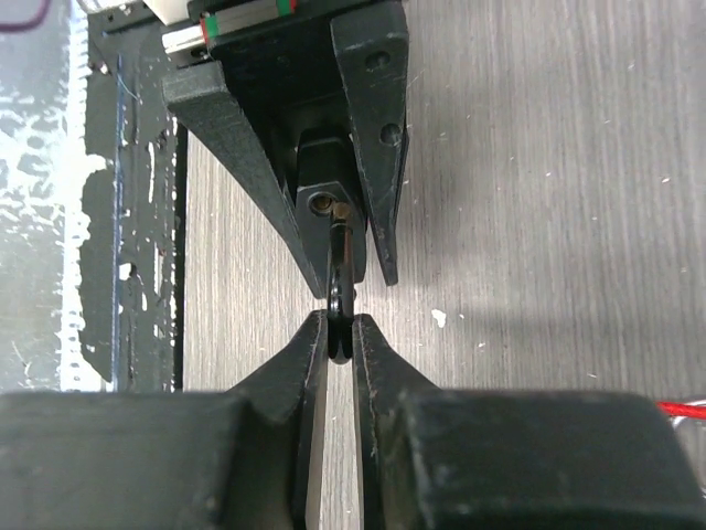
### Could you figure out which of the surface at x=224, y=195 and the surface at x=172, y=43 is farther away? Answer in JSON.
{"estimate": "surface at x=224, y=195"}

### What is the depth value of the surface at x=63, y=50 in centimeters? Answer in JSON.
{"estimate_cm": 39.5}

### Depth to the surface at x=238, y=222, please. (in centimeters) Answer in JSON.
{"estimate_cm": 31.0}

### Depth to the surface at x=126, y=182, please. (in centimeters) Answer in JSON.
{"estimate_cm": 35.6}

### how far away is the surface at x=174, y=31 from the camera in this shot
(in centimeters) Answer in JSON.
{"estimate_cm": 13.6}

